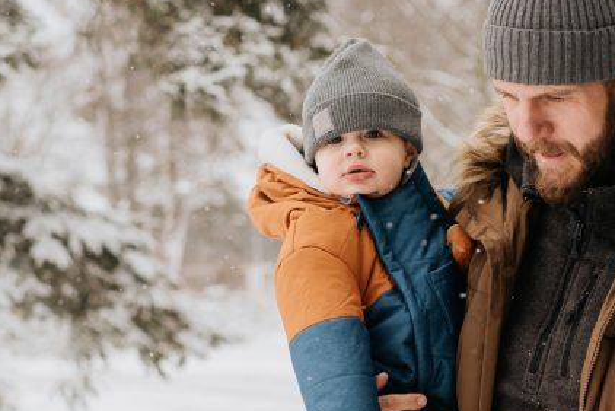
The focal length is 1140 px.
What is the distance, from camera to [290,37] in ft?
28.7

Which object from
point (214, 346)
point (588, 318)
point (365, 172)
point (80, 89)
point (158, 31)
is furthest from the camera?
point (80, 89)

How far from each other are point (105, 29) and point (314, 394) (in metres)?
8.24

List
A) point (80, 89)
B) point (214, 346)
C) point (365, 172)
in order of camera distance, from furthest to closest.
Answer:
1. point (80, 89)
2. point (214, 346)
3. point (365, 172)

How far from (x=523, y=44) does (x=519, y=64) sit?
1.4 inches

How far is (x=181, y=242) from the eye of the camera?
113 feet

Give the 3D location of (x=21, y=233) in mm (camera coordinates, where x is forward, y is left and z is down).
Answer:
(9870, 2373, 253)

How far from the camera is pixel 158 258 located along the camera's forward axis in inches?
405

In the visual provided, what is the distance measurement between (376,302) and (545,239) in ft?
1.17

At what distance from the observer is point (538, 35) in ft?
6.38

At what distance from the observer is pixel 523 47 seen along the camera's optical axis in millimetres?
1956

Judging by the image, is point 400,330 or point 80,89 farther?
point 80,89

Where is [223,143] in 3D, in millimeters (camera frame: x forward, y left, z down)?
(30848, 2175, -1613)

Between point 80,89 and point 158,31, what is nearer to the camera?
point 158,31

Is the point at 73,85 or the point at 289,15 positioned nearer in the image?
the point at 289,15

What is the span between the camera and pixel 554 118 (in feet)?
6.43

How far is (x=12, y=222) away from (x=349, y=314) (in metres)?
8.20

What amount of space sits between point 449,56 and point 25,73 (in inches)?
566

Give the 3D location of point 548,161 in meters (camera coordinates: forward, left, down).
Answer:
(1.95, -0.42, -0.08)

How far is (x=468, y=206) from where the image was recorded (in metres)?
2.21

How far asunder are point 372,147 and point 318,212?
0.56ft

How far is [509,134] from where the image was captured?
2.22 meters

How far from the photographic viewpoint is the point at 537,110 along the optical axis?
1.97 metres
